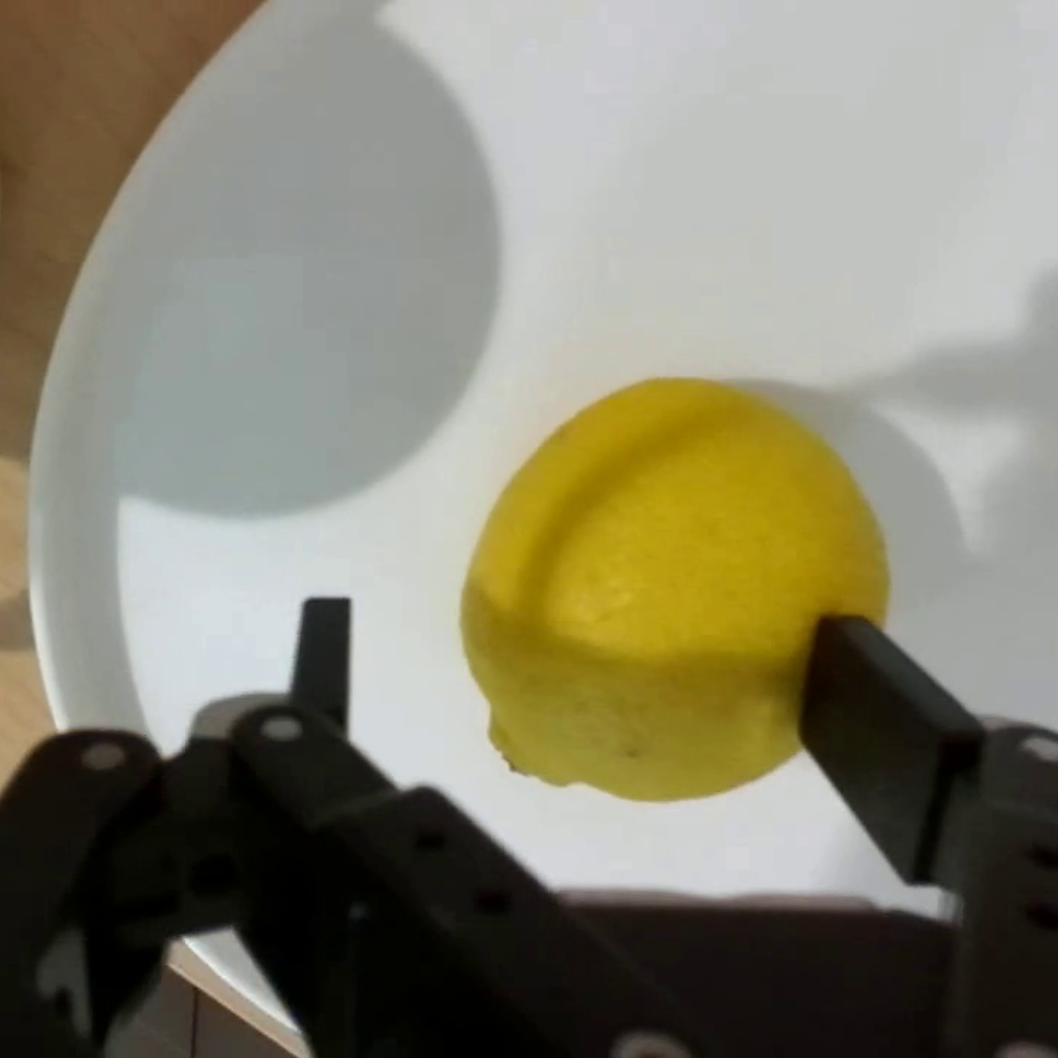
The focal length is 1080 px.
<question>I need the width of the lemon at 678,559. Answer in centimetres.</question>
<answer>5.9 centimeters</answer>
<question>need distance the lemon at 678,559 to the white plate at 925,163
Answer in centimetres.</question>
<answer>9.7 centimeters</answer>
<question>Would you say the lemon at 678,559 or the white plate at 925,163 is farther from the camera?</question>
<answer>The white plate</answer>
